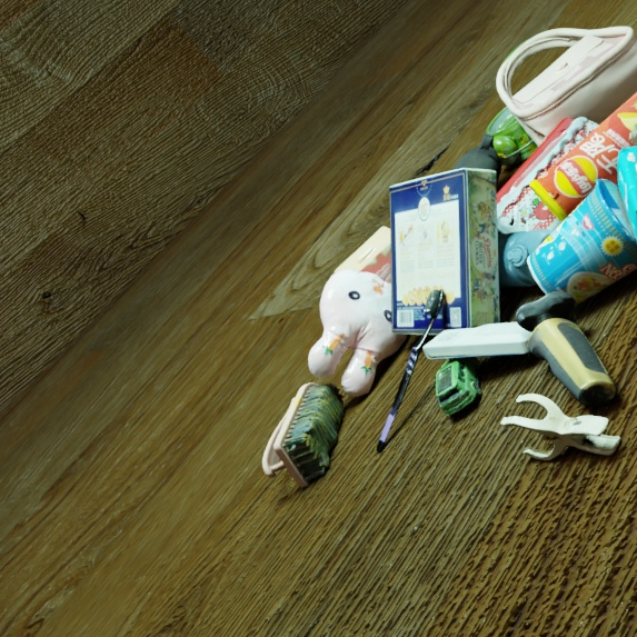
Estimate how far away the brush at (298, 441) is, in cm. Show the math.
Edge pixels: (332, 386), (297, 485)
Actual span across the line of sight: about 12.1 cm
Apparent span = sqrt((332 - 297)^2 + (485 - 386)^2) = 105 px
Focal length: about 1020 px
Depth = focal length * actual span / apparent span = 1020 * 12.1 / 105 = 117.5 cm
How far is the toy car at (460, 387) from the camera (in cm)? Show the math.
Edge pixels: (455, 359), (455, 416)
Actual span across the line of sight: about 5.8 cm
Apparent span = 416 - 359 = 57 px
Depth = focal length * actual span / apparent span = 1020 * 5.8 / 57 = 103.8 cm
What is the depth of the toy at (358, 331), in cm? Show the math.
Edge pixels: (354, 270), (354, 397)
Actual span across the line of sight: about 15.5 cm
Apparent span = 397 - 270 = 127 px
Depth = focal length * actual span / apparent span = 1020 * 15.5 / 127 = 124.5 cm
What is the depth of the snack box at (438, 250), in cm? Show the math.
Edge pixels: (443, 171), (446, 329)
Actual span across the line of sight: about 18.1 cm
Apparent span = sqrt((446 - 443)^2 + (329 - 171)^2) = 158 px
Depth = focal length * actual span / apparent span = 1020 * 18.1 / 158 = 116.8 cm
